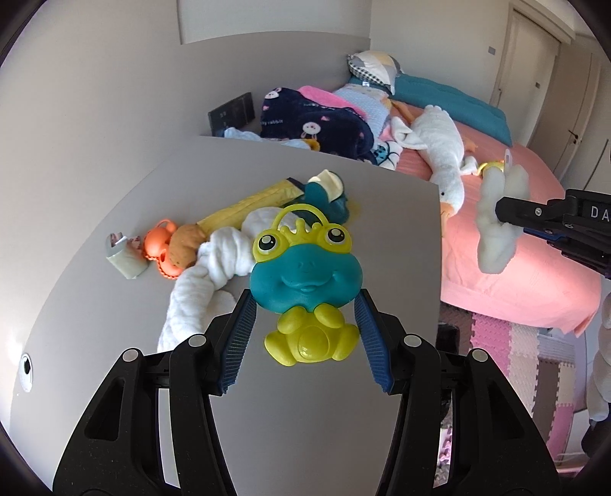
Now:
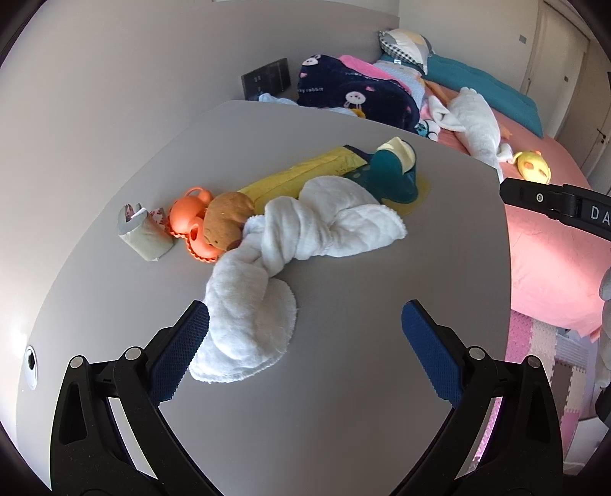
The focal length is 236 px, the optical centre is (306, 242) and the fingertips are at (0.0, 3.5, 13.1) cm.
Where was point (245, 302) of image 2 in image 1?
[195, 305]
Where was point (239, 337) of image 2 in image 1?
[190, 329]
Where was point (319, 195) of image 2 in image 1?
[256, 225]
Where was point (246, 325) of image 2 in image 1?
[196, 321]
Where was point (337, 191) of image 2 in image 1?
[272, 220]
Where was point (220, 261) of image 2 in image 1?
[180, 277]
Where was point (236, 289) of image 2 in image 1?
[190, 296]
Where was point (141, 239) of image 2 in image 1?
[123, 260]
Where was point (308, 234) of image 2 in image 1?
[243, 255]
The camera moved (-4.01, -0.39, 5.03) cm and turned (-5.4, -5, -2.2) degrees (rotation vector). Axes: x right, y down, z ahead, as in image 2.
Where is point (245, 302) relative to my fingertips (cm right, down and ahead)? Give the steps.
Same point in image 1: (195, 305)
Lens distortion: too large to triangulate
Estimated depth ≈ 12.6 cm
Right of the camera ≈ -3.4 cm
Down from the camera ≈ 3.4 cm
Offset = (right, down, depth) − fingertips = (-3.4, 3.4, 12.6) − (0.0, 3.5, 13.1) = (-3.4, -0.1, -0.5) cm
Between the fingers? maybe
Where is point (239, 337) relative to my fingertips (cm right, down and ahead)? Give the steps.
Same point in image 1: (190, 329)
Lens distortion: too large to triangulate
Estimated depth ≈ 11.8 cm
Right of the camera ≈ -3.7 cm
Down from the camera ≈ 5.2 cm
Offset = (right, down, depth) − fingertips = (-3.7, 5.2, 11.8) − (0.0, 3.5, 13.1) = (-3.7, 1.7, -1.3) cm
Between the fingers? maybe
